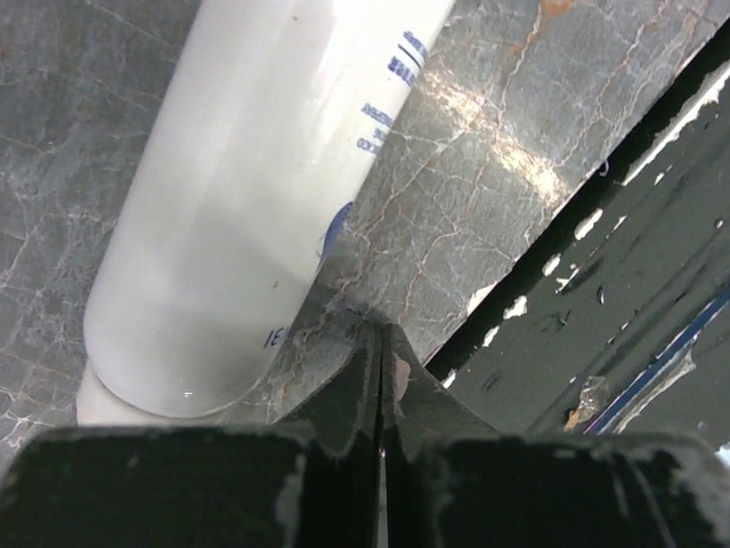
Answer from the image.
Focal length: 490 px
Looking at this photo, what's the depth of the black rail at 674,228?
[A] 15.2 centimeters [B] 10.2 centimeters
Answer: [A]
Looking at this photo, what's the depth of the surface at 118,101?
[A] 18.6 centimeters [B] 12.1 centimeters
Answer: [B]
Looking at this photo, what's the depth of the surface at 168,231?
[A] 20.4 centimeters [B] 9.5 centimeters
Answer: [B]
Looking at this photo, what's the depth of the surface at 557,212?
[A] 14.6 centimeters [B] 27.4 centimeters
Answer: [A]
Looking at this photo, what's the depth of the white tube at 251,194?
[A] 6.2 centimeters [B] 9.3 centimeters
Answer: [B]
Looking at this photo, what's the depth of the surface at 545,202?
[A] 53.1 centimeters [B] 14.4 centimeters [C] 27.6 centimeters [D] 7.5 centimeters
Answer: [B]
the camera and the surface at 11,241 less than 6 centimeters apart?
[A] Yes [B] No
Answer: [B]
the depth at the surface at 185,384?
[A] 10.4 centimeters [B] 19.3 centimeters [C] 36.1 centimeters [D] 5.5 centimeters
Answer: [A]
